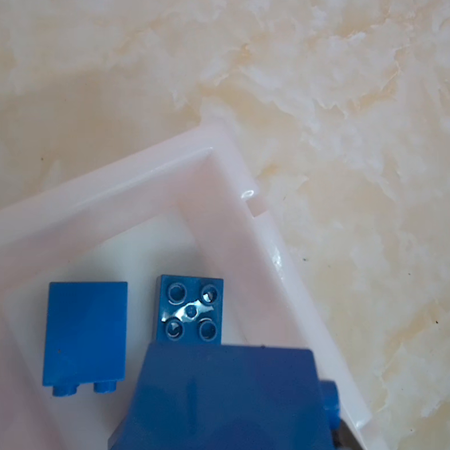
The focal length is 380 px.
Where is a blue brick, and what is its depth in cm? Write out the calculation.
Pixel: (87, 307)
Opposite edges: (45, 337), (125, 340)
Apparent size = sqrt((125 - 45)^2 + (340 - 337)^2) = 80 px
Physical size ≈ 3.1 cm
Depth = focal length * physical size / apparent size = 380 * 3.1 / 80 = 14.7 cm
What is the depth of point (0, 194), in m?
0.19
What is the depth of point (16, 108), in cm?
20.3
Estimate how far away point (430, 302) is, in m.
0.26
